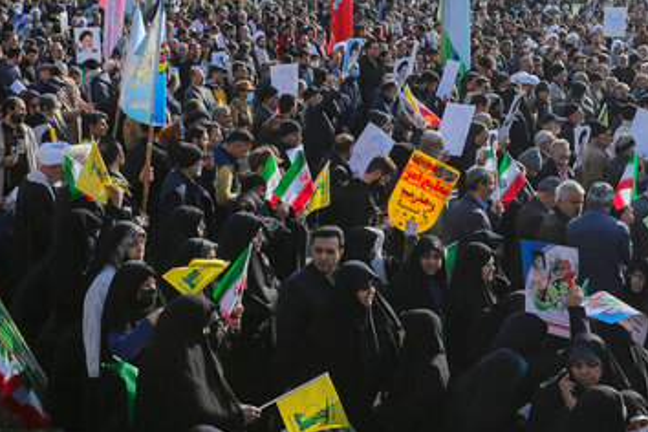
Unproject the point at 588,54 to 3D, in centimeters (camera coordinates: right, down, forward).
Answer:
(482, -296, 2043)

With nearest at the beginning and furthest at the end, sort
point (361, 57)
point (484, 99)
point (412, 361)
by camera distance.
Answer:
point (412, 361), point (484, 99), point (361, 57)

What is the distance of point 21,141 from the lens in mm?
10094

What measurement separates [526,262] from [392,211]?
82.5 inches

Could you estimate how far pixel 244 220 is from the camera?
7.09 m

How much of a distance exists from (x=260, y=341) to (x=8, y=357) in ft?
4.72

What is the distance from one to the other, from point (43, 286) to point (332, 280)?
2298mm

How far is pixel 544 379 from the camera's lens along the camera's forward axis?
18.4ft

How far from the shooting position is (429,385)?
5.75 m

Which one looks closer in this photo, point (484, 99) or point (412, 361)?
point (412, 361)

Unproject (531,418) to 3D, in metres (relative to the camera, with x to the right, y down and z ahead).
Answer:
(0.94, 0.92, 5.15)

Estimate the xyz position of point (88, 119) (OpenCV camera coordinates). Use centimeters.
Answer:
(-205, -85, 1025)

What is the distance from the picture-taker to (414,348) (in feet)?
19.1

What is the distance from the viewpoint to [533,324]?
19.1 ft

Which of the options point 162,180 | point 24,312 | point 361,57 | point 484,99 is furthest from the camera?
point 361,57

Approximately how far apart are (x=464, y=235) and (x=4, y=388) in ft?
10.4

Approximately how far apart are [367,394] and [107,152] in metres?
3.16

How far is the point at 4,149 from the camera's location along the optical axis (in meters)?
10.0

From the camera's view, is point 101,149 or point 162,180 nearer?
point 101,149

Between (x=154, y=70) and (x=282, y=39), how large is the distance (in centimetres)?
1201

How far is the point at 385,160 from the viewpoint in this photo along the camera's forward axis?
9.00 metres

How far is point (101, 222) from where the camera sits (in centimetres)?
757

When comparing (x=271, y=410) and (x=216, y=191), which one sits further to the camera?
(x=216, y=191)
